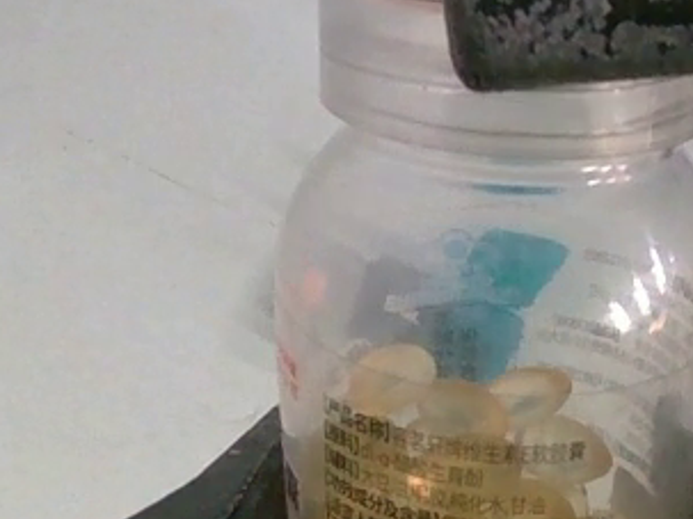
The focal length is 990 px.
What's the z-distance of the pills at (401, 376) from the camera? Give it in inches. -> 3.8 in
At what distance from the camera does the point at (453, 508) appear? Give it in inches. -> 3.8 in
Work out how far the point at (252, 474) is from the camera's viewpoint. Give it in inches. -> 4.5 in
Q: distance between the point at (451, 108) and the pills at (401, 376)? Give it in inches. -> 1.0 in
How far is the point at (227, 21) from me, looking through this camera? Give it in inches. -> 15.6 in
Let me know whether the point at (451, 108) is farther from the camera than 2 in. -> Yep
